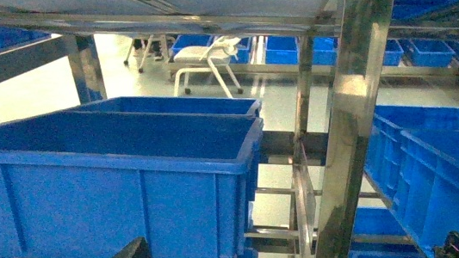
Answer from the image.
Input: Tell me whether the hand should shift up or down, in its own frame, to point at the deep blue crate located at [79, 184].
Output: Down.
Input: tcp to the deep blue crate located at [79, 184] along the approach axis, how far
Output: About 0.315 m.
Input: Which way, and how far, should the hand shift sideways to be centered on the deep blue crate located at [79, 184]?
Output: 0.254 m left.
